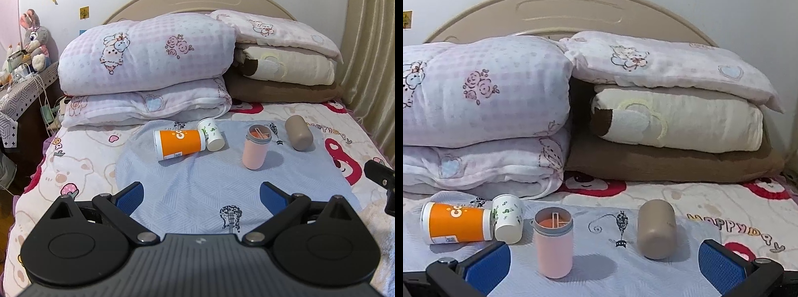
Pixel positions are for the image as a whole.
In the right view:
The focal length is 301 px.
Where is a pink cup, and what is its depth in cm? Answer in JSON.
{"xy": [553, 242], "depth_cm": 43.6}
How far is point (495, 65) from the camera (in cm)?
59.6
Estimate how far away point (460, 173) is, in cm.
66.3
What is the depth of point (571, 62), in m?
0.634
